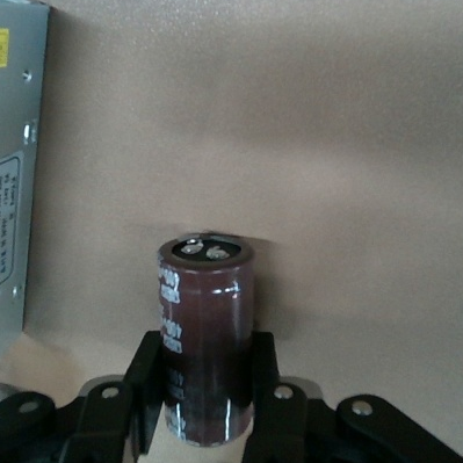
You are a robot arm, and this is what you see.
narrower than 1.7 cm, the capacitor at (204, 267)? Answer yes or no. No.
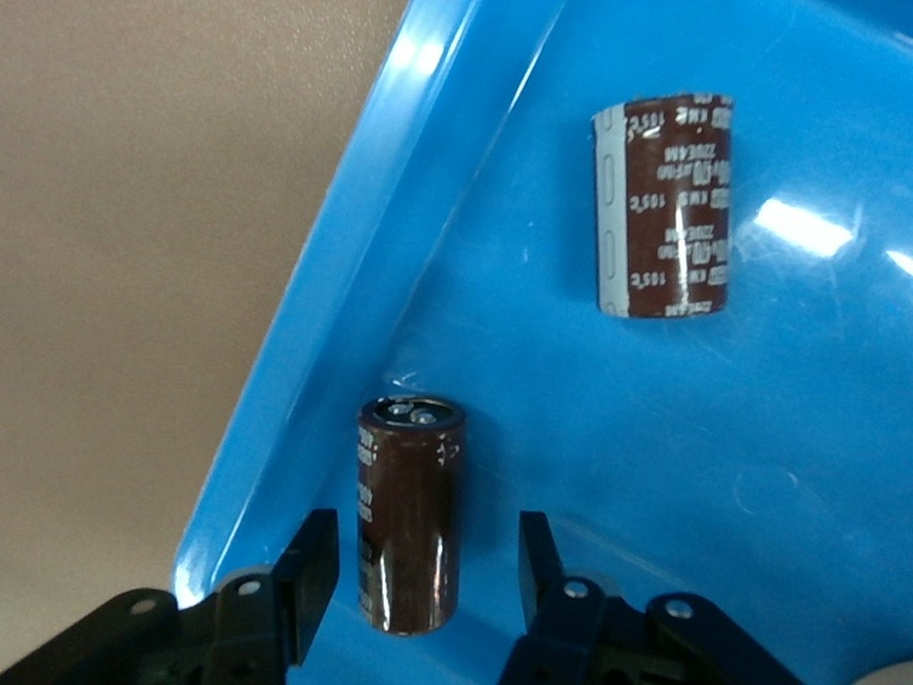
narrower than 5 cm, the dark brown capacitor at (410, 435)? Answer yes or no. Yes.
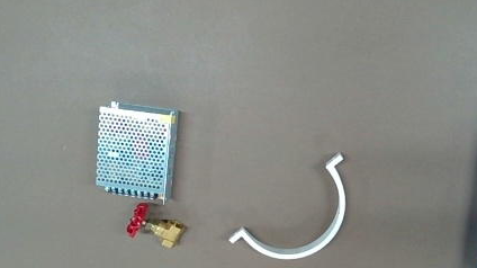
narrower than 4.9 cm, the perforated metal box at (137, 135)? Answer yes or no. No.
